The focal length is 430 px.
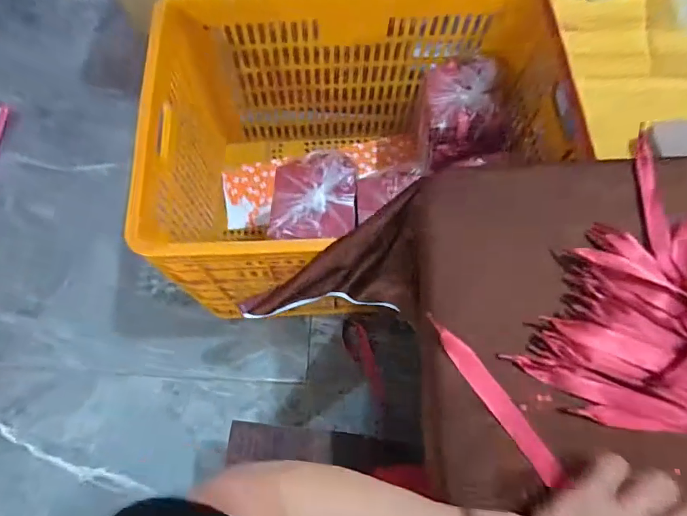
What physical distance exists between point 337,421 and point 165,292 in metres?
0.47

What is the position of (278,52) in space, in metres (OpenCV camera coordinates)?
(-0.128, -0.401, 0.824)

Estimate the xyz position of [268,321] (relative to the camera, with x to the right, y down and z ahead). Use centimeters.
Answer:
(-16.4, 13.6, 92.7)

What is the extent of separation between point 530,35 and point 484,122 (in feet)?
0.61

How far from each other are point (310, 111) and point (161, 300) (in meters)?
0.55

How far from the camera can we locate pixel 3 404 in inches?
32.93

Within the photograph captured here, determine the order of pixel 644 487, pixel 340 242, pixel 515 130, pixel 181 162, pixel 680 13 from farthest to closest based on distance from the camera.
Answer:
1. pixel 515 130
2. pixel 181 162
3. pixel 680 13
4. pixel 340 242
5. pixel 644 487

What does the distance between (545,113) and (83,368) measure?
3.453 feet

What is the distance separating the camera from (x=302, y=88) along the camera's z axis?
3.019 ft

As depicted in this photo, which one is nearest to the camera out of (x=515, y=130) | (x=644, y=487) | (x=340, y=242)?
(x=644, y=487)

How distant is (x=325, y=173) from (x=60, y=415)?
0.76 metres

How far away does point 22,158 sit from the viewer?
108.7cm

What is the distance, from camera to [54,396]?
34.90 inches

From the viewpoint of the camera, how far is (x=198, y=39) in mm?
839

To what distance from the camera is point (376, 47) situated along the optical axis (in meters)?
0.85

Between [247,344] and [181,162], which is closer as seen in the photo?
[181,162]

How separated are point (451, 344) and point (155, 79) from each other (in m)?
0.58

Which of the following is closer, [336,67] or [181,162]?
[181,162]

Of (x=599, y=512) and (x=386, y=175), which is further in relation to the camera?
(x=386, y=175)

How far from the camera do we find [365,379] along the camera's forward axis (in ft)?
3.00

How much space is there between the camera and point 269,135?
1.05m

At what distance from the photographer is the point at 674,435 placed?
374mm

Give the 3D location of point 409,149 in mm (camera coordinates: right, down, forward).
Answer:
(161, -267, 1060)
